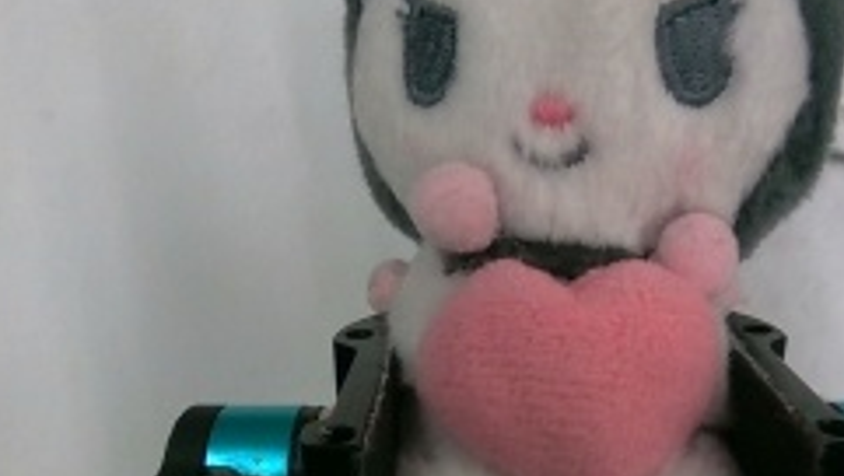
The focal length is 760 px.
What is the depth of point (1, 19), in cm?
20.9
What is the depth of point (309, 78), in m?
0.20
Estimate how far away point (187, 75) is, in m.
0.20
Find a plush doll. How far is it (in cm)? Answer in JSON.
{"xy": [600, 61], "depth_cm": 7.6}
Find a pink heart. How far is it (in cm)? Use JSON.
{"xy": [569, 369], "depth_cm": 7.4}
